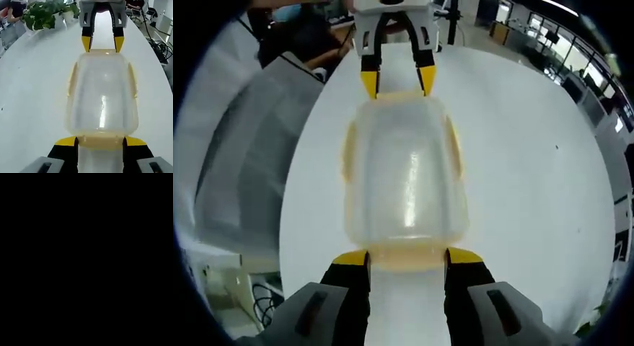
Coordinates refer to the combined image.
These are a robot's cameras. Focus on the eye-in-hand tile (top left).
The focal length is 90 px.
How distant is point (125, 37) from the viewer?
370mm

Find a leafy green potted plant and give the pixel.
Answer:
(48, 10)

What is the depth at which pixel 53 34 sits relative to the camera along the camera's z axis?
51.7 cm

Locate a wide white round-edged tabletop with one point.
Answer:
[24, 88]

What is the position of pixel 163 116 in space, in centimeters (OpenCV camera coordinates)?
(18.3, 7.1, 15.9)

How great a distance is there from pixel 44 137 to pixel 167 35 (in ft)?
12.54

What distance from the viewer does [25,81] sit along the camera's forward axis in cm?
31.0

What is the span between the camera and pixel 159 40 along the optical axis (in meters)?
0.46

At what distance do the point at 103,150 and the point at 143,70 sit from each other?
0.25m

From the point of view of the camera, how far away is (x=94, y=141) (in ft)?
0.35

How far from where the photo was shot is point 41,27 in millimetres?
490

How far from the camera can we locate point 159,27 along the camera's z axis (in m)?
2.09

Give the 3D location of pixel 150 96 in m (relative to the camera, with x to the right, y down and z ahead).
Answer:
(0.159, 0.024, 0.196)

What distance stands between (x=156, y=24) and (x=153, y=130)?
13.224 ft

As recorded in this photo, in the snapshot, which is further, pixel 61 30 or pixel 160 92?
pixel 61 30

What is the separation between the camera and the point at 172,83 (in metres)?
0.21

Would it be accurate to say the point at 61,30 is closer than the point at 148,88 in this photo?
No

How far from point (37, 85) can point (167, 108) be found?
0.39m

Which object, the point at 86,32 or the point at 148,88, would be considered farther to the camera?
the point at 148,88
